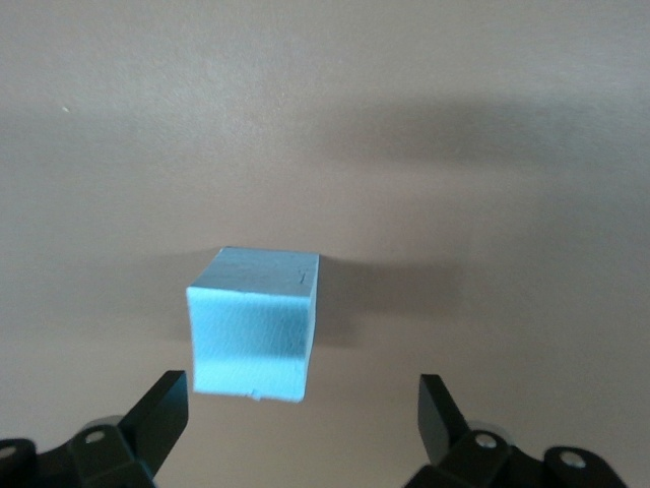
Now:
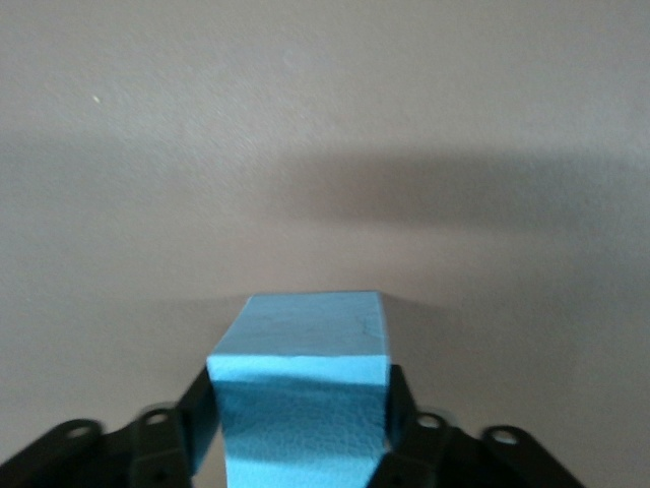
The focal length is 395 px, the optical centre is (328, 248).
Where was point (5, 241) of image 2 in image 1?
[9, 223]
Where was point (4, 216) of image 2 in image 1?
[5, 204]
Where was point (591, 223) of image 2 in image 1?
[446, 186]
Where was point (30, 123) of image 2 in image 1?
[16, 132]
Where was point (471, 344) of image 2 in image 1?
[366, 282]
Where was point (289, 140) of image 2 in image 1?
[213, 135]
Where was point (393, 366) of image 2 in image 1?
on the gripper
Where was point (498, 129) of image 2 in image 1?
[369, 118]
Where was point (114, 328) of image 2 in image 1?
[99, 285]
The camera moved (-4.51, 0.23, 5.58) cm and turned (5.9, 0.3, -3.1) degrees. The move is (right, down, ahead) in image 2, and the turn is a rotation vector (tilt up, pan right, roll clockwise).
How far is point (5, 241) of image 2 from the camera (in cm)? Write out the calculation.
Same point in image 1: (9, 223)
Lens distortion: small
Without the rotation = (9, 223) rotated by (-5.9, -0.3, 3.1) degrees = (7, 246)
Disparity in y = 246 - 241 = 5 px, too small to triangulate
Depth ≈ 18.2 cm
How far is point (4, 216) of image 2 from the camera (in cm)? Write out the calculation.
Same point in image 1: (5, 204)
Lens distortion: small
Without the rotation = (5, 204) rotated by (-5.9, -0.3, 3.1) degrees = (6, 227)
Disparity in y = 227 - 216 = 11 px
Pixels from centre = 227 - 248 = -21 px
Depth = (focal length × move down - pixels from centre × move ahead) / disparity = (395 × 0.23 - (-21) × 5.58) / 11 = (90.85 - (-117.18)) / 11 = 208.03 / 11 = 18.9 cm
